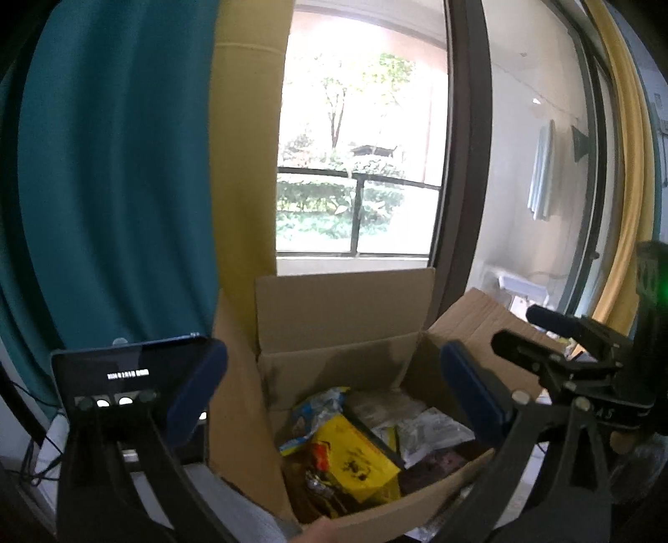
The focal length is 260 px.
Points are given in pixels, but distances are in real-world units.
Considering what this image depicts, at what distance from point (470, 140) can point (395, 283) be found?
0.292 metres

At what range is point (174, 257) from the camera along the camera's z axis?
8.32 inches

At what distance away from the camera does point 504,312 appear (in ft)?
1.048

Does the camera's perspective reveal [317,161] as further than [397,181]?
No

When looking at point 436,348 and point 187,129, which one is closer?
point 187,129

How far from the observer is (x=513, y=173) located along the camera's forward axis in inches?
67.66

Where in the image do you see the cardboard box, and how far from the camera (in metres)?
[334,313], 0.338 metres

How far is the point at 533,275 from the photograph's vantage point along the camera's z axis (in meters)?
1.693

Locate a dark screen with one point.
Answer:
[129, 376]

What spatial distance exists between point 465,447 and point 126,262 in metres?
0.510

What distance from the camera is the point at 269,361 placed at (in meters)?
0.329

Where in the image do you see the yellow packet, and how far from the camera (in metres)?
(355, 459), 0.215 metres

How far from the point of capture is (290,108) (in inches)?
58.41

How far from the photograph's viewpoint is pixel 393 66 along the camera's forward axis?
1.470 m

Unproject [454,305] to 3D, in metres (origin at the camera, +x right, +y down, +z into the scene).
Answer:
(0.207, 0.058, 0.392)

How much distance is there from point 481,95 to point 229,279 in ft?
1.686

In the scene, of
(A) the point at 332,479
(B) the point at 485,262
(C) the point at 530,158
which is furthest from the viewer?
(B) the point at 485,262

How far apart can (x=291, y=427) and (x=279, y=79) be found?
0.448 metres

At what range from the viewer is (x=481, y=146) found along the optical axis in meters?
0.365

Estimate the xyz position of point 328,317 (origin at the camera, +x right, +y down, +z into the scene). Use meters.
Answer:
(-0.003, 0.062, 0.338)
